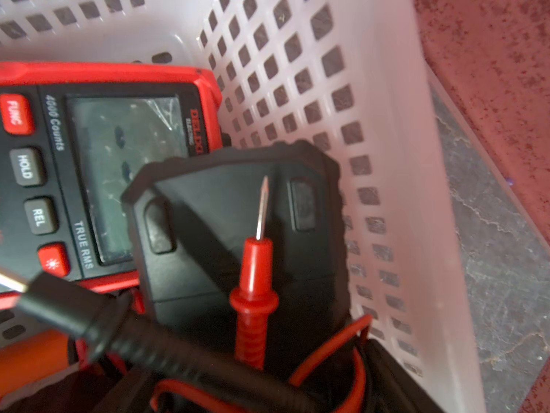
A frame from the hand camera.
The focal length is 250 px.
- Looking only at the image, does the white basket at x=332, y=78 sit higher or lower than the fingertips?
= higher
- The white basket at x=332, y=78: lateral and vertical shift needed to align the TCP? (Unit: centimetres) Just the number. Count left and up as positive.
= [-2.0, 8.9]
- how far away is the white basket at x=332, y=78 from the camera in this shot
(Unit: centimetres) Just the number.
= 7.5
